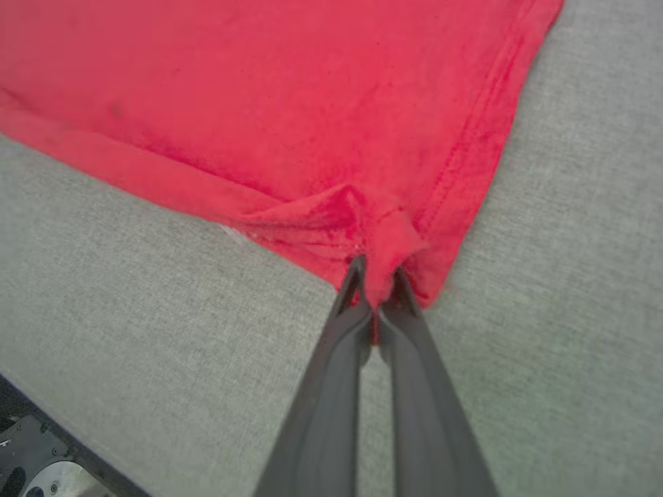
Comparing the surface at (192, 21) and the surface at (411, 157), the more distant object is the surface at (192, 21).
The surface at (500, 33) appears at a camera distance of 0.134 meters.
The camera sees the surface at (318, 292) at a depth of 0.131 meters.
Going straight from the surface at (318, 292) to the surface at (384, 106) covers 0.082 meters.
